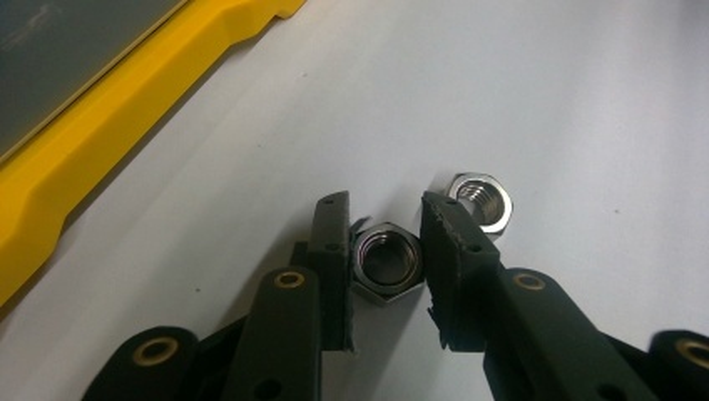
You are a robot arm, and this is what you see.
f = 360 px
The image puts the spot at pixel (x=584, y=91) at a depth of 15.4 cm.
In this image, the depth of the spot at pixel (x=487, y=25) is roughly 16.4 cm.
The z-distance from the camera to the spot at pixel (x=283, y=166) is 12.1 cm.
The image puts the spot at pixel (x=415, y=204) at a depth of 12.1 cm.
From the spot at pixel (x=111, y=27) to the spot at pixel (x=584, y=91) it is 17.2 cm.
